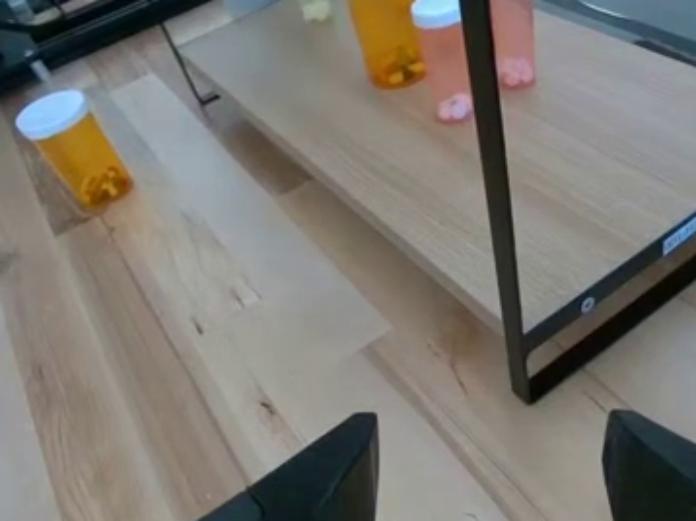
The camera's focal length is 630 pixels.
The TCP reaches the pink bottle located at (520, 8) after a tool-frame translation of 3.3 cm right, 9.8 cm up and 27.4 cm forward.
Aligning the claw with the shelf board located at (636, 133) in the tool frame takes 9.0 cm right and 3.7 cm up.
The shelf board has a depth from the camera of 31.8 cm.
